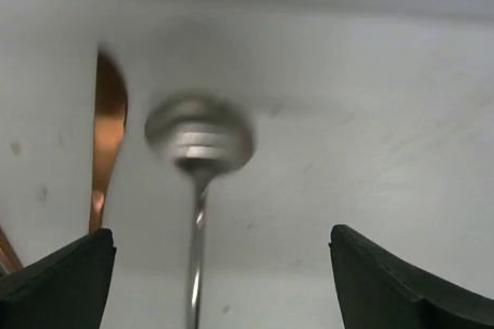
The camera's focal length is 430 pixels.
Q1. How far forward until the jaws are level with the slim copper-rose utensil near (111,92)? Measure in centimeters. Round it.
A1. 8 centimeters.

Q2. Is the round-bowled silver metal spoon still farther away than 5 centimeters along the line the tool tip is pointing?
A2. Yes.

Q3. State whether the slim copper-rose utensil near (111,92) appears left or right of the gripper.
A3. Left.

Q4. To center the gripper on the round-bowled silver metal spoon, go left or right?
A4. Left.

